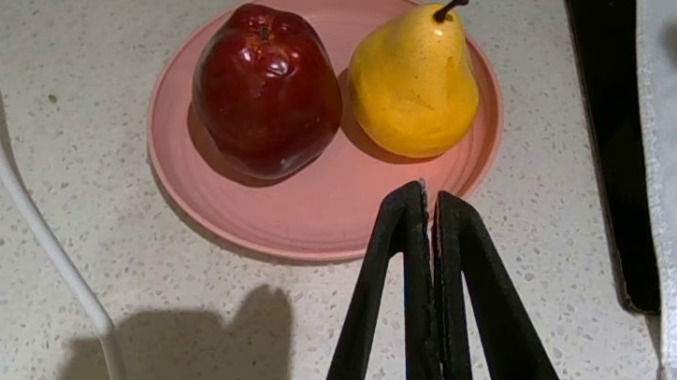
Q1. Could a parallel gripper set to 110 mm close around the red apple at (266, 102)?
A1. Yes.

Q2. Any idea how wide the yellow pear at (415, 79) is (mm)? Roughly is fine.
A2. Roughly 63 mm.

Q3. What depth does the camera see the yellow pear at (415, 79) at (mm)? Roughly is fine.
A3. Roughly 286 mm.

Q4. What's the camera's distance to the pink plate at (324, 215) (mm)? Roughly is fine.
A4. Roughly 317 mm.

